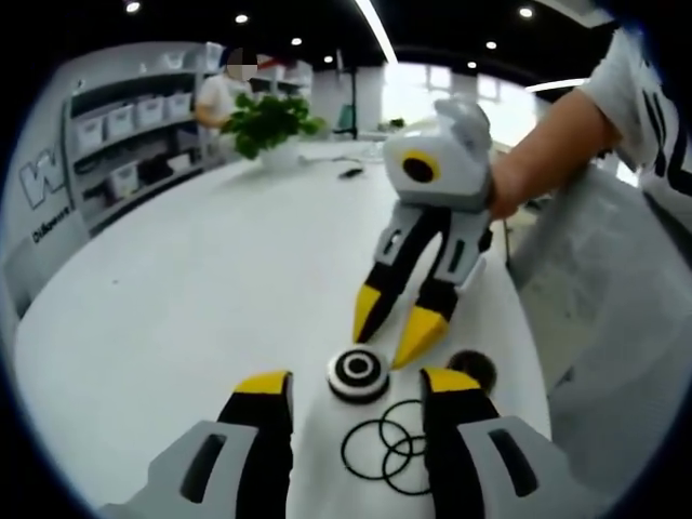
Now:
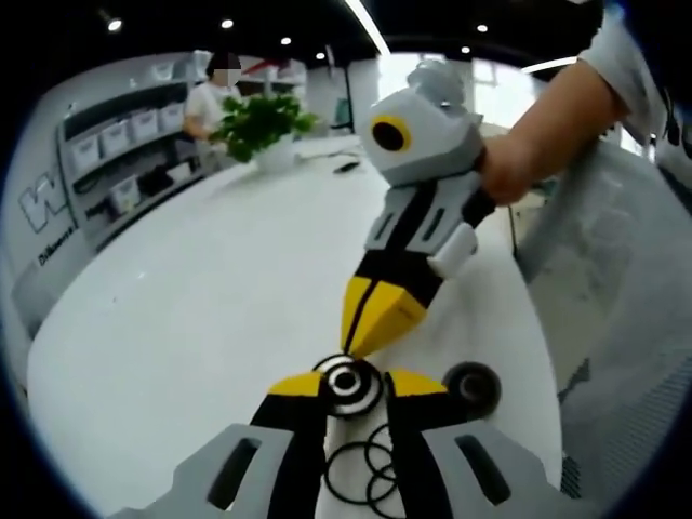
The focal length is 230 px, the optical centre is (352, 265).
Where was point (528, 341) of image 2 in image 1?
[519, 338]
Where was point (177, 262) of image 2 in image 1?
[183, 249]
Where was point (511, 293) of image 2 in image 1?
[504, 297]
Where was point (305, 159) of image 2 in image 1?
[309, 161]
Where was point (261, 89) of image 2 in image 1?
[267, 87]
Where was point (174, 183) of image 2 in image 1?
[174, 173]
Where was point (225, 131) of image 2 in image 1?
[235, 126]
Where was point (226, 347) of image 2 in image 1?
[240, 332]
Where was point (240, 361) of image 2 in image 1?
[255, 346]
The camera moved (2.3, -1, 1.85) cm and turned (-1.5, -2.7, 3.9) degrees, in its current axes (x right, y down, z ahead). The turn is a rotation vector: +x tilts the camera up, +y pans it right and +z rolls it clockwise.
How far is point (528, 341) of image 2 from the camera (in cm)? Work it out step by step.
Same point in image 1: (519, 338)
Lens distortion: too large to triangulate
Depth ≈ 14.6 cm
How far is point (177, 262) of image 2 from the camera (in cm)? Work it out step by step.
Same point in image 1: (183, 249)
Lens distortion: too large to triangulate
Depth ≈ 30.8 cm
